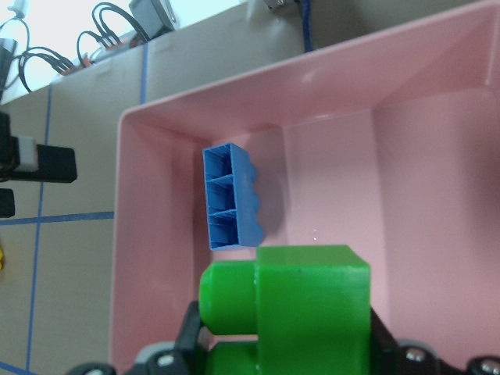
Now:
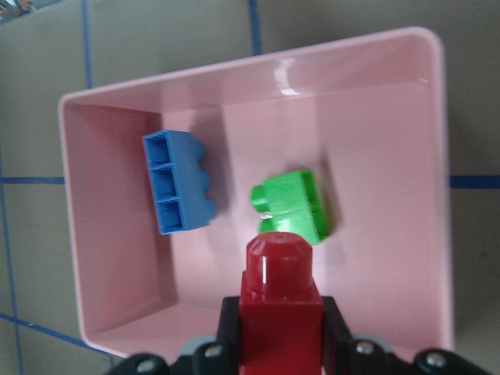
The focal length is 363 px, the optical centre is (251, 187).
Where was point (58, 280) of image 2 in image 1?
[82, 323]
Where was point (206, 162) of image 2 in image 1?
[256, 185]
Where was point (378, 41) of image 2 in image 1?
[453, 20]
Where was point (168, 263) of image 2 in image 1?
hidden
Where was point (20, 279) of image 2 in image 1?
[40, 325]
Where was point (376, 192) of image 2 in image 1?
[444, 200]
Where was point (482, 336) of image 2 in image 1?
out of view
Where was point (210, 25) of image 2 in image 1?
[265, 59]
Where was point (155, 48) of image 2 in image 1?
[209, 83]
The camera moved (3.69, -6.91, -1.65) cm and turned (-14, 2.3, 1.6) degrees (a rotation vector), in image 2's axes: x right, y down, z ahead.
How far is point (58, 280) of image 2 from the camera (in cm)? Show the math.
Same point in image 1: (82, 323)
Lens distortion: small
Corrected for the turn = (82, 323) rotated by (14, -2.3, -1.6) degrees = (77, 235)
Disparity in y = 235 − 280 = -45 px
Pixels from centre = 235 − 187 = 48 px
Depth = (focal length × move down − pixels from centre × move ahead) ÷ disparity = (363 × (-6.91) − 48 × (-1.65)) ÷ (-45) = (-2508.33 − (-79.2)) ÷ (-45) = -2429.13 ÷ (-45) = 54.0 cm
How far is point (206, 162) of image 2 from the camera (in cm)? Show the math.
Same point in image 1: (256, 185)
Lens distortion: small
Corrected for the turn = (256, 185) rotated by (14, -2.3, -1.6) degrees = (240, 94)
Disparity in y = 94 − 162 = -68 px
Pixels from centre = 94 − 187 = -93 px
Depth = (focal length × move down − pixels from centre × move ahead) ÷ disparity = (363 × (-6.91) − (-93) × (-1.65)) ÷ (-68) = (-2508.33 − 153.45) ÷ (-68) = -2661.78 ÷ (-68) = 39.1 cm
